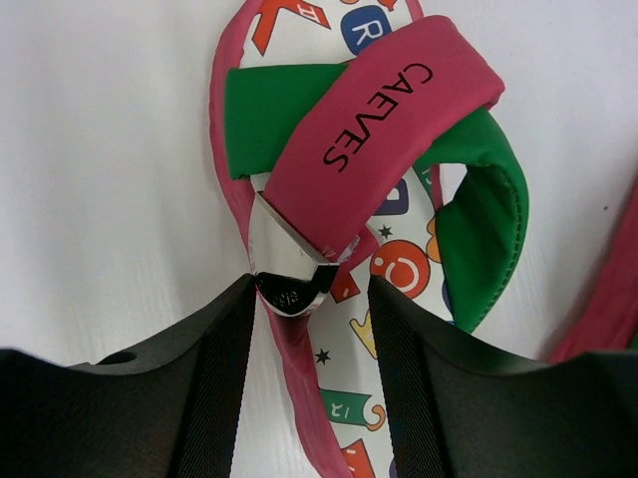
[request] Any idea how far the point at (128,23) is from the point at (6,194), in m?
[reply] 0.102 m
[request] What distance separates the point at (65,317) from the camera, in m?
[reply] 0.183 m
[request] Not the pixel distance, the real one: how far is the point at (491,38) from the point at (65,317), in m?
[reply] 0.265 m
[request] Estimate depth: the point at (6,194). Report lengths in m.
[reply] 0.183 m
